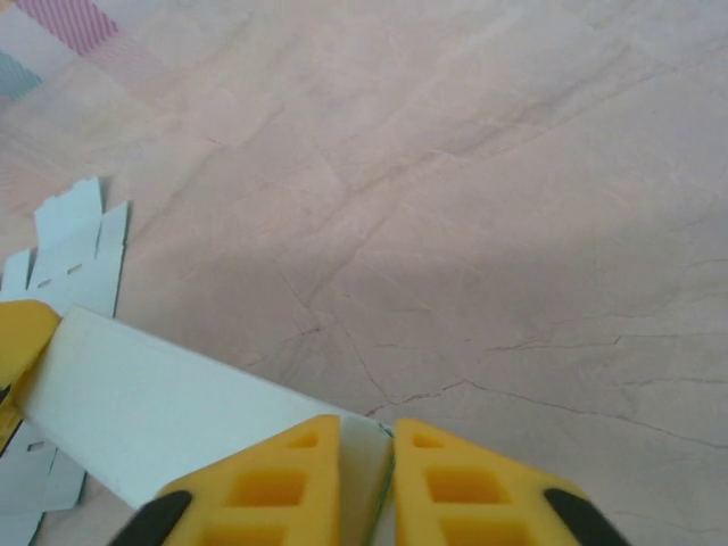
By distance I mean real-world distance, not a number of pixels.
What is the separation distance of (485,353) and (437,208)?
0.255 ft

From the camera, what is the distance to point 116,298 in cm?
33.9

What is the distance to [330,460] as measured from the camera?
7.2 centimetres

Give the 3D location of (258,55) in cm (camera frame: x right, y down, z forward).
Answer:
(-8.2, -18.0, 36.4)

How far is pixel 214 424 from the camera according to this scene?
11.4 centimetres

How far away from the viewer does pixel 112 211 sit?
38.8 cm

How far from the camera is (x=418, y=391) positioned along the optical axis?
0.20 meters

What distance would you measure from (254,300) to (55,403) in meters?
0.13

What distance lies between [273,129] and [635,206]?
0.769ft

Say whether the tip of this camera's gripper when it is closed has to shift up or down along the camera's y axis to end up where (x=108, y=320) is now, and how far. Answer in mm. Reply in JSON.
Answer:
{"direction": "up", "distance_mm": 19}

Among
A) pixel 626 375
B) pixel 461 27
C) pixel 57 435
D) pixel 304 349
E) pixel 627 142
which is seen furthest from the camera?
pixel 461 27

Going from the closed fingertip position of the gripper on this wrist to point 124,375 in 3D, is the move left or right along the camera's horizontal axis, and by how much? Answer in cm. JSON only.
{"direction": "left", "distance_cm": 7.4}

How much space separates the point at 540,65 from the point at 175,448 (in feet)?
0.77

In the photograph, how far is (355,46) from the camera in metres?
0.31

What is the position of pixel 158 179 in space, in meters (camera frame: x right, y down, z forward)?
(-0.168, -0.080, 0.373)

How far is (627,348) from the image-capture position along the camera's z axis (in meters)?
0.16

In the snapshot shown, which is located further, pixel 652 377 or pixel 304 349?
pixel 304 349

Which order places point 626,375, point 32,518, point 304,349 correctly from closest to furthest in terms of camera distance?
point 626,375 < point 304,349 < point 32,518

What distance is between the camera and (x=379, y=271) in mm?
230

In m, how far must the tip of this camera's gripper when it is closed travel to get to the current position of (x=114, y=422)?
0.08

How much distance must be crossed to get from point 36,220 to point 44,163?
0.364ft

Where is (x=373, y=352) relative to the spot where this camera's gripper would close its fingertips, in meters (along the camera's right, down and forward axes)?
(0.006, 0.002, 0.122)

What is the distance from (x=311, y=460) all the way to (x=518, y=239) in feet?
0.51

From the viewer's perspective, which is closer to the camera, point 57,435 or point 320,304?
point 57,435

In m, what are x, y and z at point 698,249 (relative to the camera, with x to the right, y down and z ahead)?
(0.126, -0.009, 0.164)

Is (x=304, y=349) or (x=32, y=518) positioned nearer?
(x=304, y=349)

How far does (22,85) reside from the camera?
645 mm
